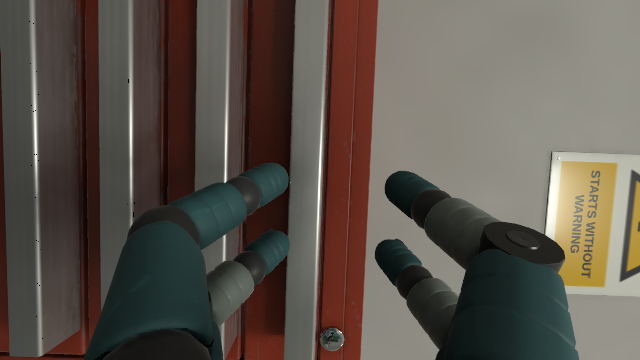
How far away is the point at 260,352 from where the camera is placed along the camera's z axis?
235 mm

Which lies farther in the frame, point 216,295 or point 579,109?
point 579,109

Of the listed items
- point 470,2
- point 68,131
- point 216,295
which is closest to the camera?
point 216,295

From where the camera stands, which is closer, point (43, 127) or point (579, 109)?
point (43, 127)

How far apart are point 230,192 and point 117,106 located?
162 mm

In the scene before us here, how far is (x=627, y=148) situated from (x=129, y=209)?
863 millimetres

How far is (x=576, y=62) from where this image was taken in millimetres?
534

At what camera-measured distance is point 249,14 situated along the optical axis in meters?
0.223

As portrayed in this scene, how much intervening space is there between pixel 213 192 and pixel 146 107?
0.544ft

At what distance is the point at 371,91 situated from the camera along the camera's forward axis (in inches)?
8.73

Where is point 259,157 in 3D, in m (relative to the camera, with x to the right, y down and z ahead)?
(-0.052, -0.019, 0.225)

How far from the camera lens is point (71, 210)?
0.720 feet

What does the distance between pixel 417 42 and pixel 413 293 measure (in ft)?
1.841

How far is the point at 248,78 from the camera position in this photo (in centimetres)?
22.8

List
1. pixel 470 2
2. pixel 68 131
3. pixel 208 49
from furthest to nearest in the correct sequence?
pixel 470 2 → pixel 68 131 → pixel 208 49

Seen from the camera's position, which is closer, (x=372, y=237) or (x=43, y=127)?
(x=43, y=127)

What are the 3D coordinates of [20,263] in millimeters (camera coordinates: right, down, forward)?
(-223, 62, 195)

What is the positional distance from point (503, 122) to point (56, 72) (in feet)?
2.221

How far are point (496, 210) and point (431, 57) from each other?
34.7cm

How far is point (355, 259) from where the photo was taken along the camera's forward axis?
230 millimetres

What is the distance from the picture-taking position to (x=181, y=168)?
0.225m

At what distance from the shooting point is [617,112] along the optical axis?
21.28 inches

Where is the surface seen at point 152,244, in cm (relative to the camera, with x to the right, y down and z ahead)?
(-3.9, 1.5, 6.1)
